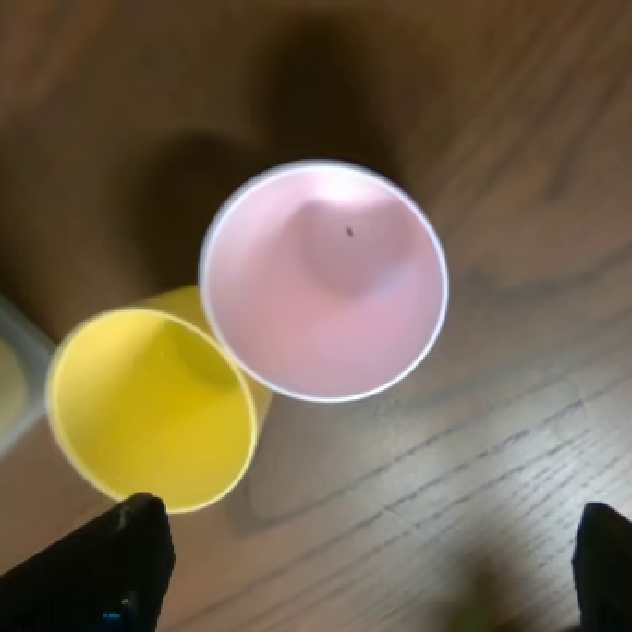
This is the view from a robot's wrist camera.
The yellow cup near (x=158, y=407): still ahead of the fingertips after they advance 4 inches in the direction they face? Return a boolean.
Answer:
true
Please report the left/right offset of the yellow cup near (x=158, y=407) from the gripper. Report lengths in inches. No need to be exact. Just the number. Count left as positive.
Answer:
3
